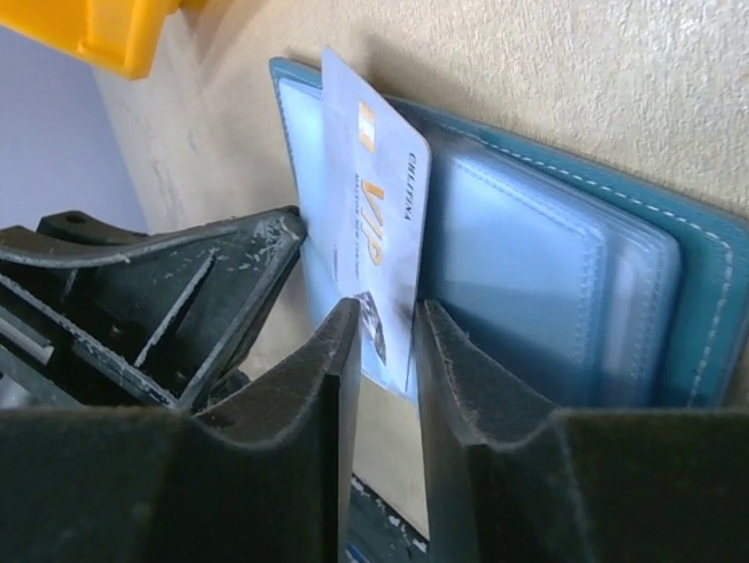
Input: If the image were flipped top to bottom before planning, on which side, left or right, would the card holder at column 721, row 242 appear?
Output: Right.
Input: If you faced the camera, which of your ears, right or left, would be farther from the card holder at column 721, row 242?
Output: Right.
